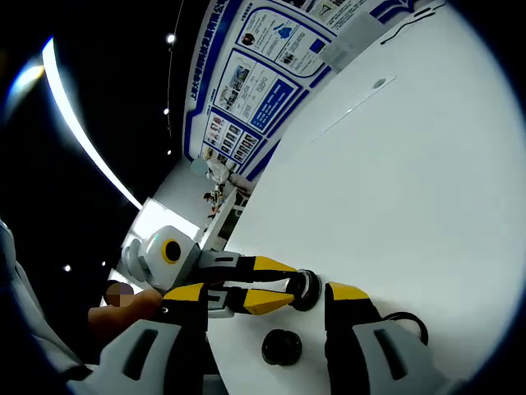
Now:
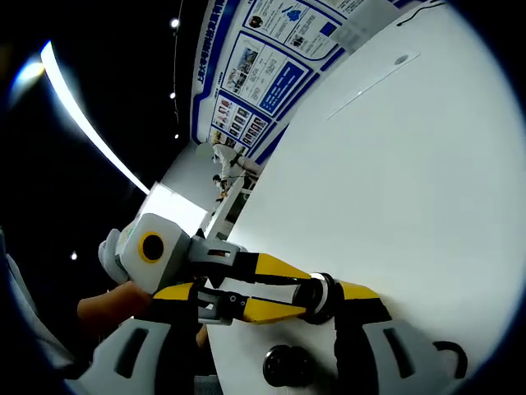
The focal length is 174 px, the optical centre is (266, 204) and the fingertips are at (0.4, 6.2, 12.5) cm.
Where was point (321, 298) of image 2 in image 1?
[305, 286]
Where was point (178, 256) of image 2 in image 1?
[191, 261]
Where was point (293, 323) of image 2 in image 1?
[285, 311]
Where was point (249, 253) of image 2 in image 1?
[248, 257]
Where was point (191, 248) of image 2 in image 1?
[201, 256]
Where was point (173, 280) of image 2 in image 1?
[184, 281]
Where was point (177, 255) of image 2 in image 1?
[191, 260]
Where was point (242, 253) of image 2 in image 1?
[243, 257]
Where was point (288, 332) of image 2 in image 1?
[281, 318]
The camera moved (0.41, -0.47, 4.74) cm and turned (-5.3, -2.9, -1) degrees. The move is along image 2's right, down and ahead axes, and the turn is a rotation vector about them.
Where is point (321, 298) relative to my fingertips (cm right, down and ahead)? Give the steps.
Same point in image 1: (305, 286)
Lens distortion: too large to triangulate
Depth by eye ≈ 10.9 cm
Right of the camera ≈ 4.0 cm
Down from the camera ≈ 6.9 cm
From the fingertips = (right, down, depth) - fingertips = (4.0, 6.9, 10.9) - (0.4, 6.2, 12.5) = (3.6, 0.7, -1.6) cm
Between the fingers? maybe
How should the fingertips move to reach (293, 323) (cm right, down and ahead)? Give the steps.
Same point in image 1: (285, 311)
Lens distortion: too large to triangulate
Depth by eye ≈ 13.6 cm
Right of the camera ≈ 2.6 cm
Down from the camera ≈ 11.4 cm
From the fingertips = (right, down, depth) - fingertips = (2.6, 11.4, 13.6) - (0.4, 6.2, 12.5) = (2.2, 5.2, 1.1) cm
Between the fingers? no
